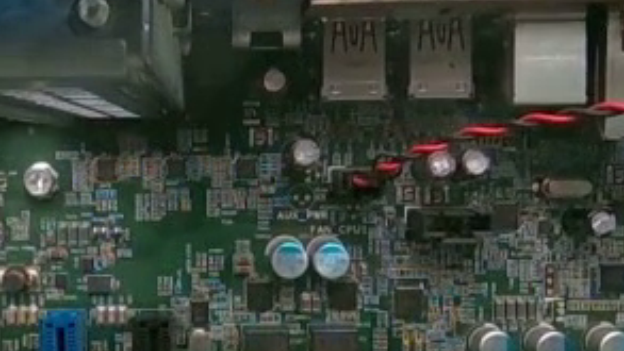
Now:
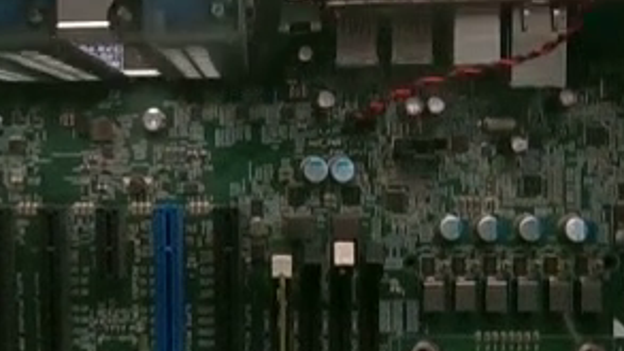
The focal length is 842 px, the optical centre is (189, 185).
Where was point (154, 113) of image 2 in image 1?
[41, 170]
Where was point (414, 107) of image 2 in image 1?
[442, 165]
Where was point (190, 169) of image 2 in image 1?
[97, 254]
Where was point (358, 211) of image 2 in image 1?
[353, 320]
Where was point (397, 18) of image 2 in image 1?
[418, 26]
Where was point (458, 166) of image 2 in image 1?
[504, 252]
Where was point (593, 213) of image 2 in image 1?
out of view
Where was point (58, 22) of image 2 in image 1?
out of view
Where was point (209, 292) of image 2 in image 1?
out of view
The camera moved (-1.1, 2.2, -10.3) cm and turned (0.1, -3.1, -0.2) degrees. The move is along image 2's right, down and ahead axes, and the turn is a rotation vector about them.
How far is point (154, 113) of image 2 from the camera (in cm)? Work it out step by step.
Same point in image 1: (41, 170)
Lens distortion: small
Corrected for the turn = (41, 170) rotated by (-0.1, 3.1, 0.2) degrees = (88, 171)
Disparity in x = 88 − 154 = -66 px
Pixels from centre = 88 − 189 = -101 px
Depth = (focal length × move right − pixels from centre × move ahead) ÷ disparity = (842 × (-1.1) − (-101) × (-10.3)) ÷ (-66) = (-926.2 − 1040.3) ÷ (-66) = -1966.5 ÷ (-66) = 29.8 cm
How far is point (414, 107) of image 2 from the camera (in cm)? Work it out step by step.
Same point in image 1: (442, 165)
Lens distortion: small
Corrected for the turn = (442, 165) rotated by (-0.1, 3.1, 0.2) degrees = (493, 167)
Disparity in x = 493 − 414 = 79 px
Pixels from centre = 493 − 189 = 304 px
Depth = (focal length × move right − pixels from centre × move ahead) ÷ disparity = (842 × (-1.1) − 304 × (-10.3)) ÷ 79 = (-926.2 − (-3131.2)) ÷ 79 = 2205 ÷ 79 = 27.9 cm
